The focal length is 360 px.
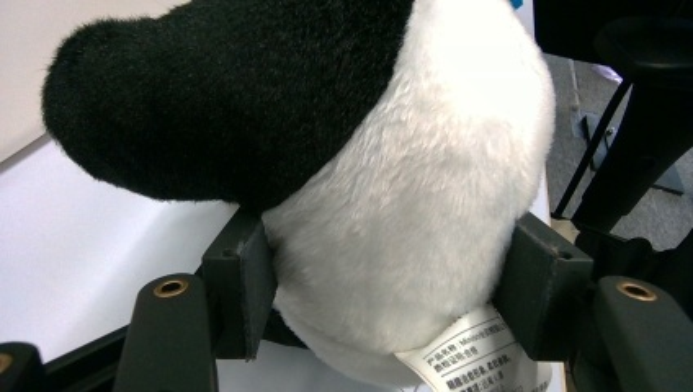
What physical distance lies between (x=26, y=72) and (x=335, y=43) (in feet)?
0.77

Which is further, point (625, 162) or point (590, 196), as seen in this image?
point (590, 196)

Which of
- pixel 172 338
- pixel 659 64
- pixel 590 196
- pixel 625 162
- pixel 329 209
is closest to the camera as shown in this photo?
pixel 172 338

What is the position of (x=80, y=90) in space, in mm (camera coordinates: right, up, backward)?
(-51, 20, -67)

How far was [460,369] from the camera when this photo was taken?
8.0 cm

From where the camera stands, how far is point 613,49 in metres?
0.33

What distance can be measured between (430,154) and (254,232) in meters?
0.04

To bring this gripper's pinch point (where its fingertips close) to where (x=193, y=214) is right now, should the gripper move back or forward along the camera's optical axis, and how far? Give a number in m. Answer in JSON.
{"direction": "forward", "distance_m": 0.098}

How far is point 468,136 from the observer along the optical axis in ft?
0.24

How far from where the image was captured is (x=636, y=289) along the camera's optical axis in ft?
0.22

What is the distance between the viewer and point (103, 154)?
72 millimetres

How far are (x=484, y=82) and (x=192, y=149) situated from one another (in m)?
0.06

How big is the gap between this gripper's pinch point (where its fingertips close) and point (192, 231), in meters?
0.14

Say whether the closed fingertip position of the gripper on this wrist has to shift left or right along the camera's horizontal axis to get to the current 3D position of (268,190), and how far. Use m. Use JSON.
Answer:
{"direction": "left", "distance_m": 0.027}

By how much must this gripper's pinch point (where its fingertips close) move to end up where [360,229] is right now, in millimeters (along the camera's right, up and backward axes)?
(-7, 0, 36)

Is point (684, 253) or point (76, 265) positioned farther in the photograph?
point (684, 253)

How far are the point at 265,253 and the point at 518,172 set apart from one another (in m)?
0.06

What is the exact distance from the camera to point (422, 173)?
7.3 centimetres

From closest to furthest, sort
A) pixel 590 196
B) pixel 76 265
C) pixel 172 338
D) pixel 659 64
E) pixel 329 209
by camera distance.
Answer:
1. pixel 172 338
2. pixel 329 209
3. pixel 76 265
4. pixel 659 64
5. pixel 590 196

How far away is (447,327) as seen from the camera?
0.09 m

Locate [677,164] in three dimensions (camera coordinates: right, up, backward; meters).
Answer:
(1.187, 0.116, -1.263)

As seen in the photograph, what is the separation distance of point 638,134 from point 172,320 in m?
0.51

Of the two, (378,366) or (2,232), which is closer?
(378,366)

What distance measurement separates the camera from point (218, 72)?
67 mm

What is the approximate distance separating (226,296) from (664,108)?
0.47 m

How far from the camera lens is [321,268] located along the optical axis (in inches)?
3.28

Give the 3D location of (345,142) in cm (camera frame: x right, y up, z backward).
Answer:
(0.0, 1.1, -7.3)
